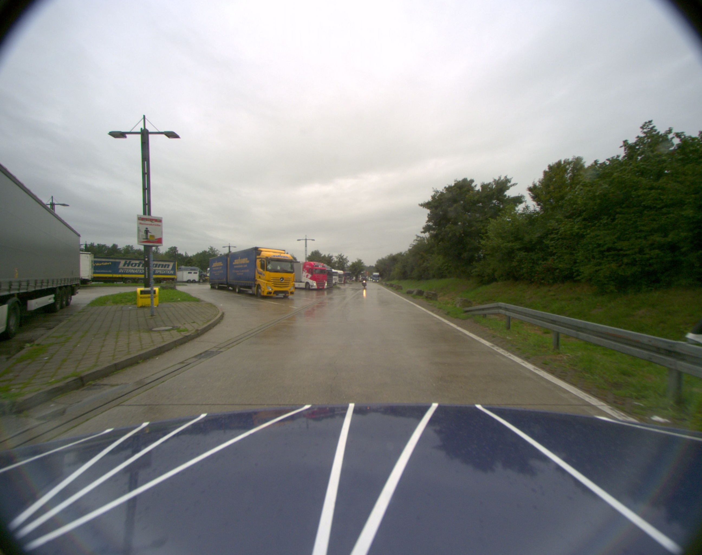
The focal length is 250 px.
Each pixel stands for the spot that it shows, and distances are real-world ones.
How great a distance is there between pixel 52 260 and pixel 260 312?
25.2ft

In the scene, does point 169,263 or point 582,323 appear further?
point 169,263

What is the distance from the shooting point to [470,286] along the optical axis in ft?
63.1

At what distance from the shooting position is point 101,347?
554 centimetres

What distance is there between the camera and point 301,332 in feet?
26.1

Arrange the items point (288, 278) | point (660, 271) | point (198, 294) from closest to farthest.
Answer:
1. point (660, 271)
2. point (288, 278)
3. point (198, 294)

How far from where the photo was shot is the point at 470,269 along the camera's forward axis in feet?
65.6

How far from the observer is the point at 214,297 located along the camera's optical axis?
19.9 m

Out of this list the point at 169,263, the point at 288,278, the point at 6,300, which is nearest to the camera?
the point at 6,300

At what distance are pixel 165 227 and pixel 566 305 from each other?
16.1m

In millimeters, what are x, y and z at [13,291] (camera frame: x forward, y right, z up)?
(6143, -8434, -277)

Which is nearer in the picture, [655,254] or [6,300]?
[6,300]

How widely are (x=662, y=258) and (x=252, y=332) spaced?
11812 millimetres

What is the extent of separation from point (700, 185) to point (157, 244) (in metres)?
15.3

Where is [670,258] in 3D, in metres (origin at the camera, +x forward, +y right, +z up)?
(6.26, 8.09, 0.55)

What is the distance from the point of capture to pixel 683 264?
238 inches

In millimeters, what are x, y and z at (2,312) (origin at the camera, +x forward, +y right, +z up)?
(5684, -8070, -750)

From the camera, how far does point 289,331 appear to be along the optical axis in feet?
26.7

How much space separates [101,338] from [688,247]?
578 inches

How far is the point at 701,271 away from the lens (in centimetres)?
591

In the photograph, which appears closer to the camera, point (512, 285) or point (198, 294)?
point (512, 285)

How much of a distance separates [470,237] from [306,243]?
3460cm

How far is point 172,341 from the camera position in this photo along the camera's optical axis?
20.6 feet
